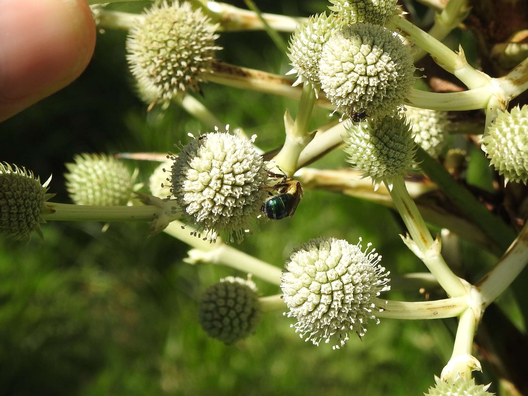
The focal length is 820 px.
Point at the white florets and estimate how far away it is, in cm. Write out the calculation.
Pixel: (220, 184)
Edge pixels: (211, 132), (231, 241)
Size in pixels = √((231 − 211)² + (241 − 132)²) = 111 px
Real size ≈ 1.6 cm
Depth = focal length × real size / size in pixels = 820 × 1.6 / 111 = 11.8 cm
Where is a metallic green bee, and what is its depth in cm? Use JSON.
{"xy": [282, 198], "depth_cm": 12.9}
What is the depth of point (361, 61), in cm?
11.1
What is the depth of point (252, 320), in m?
0.148
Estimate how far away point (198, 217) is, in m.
0.119
